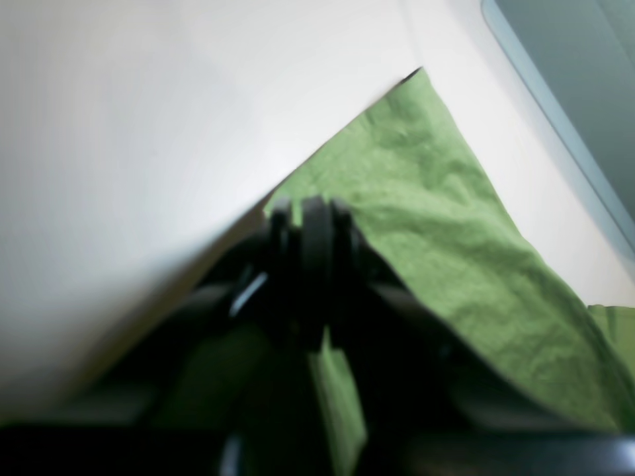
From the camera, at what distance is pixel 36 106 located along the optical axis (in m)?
0.173

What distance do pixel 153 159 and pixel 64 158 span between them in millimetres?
43

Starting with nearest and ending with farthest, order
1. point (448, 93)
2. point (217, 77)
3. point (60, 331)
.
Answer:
point (60, 331), point (217, 77), point (448, 93)

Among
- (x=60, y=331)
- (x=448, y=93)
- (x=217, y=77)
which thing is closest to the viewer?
(x=60, y=331)

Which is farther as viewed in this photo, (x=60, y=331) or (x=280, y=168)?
(x=280, y=168)

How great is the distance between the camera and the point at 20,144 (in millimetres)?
166

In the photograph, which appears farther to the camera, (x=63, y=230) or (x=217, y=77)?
(x=217, y=77)

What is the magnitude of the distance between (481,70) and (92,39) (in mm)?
423

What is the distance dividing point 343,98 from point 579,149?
0.460 metres

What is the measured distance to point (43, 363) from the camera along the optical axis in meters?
0.150

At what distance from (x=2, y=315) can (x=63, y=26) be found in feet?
0.511

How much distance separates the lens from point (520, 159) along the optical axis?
445 millimetres

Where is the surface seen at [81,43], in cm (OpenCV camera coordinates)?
(-13.1, -10.8, 19.4)

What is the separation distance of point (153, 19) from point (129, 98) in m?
0.062

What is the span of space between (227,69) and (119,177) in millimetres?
110

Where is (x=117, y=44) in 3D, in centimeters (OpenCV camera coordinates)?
(-11.7, -11.3, 20.5)

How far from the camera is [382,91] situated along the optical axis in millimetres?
331

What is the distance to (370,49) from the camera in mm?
338

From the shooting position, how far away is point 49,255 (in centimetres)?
16.1

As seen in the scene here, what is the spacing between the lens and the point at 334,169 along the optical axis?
26.6 cm

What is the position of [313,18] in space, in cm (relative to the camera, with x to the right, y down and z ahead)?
(-0.4, -18.6, 30.6)

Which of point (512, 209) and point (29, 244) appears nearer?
point (29, 244)

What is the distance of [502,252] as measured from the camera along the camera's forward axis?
33.3 cm
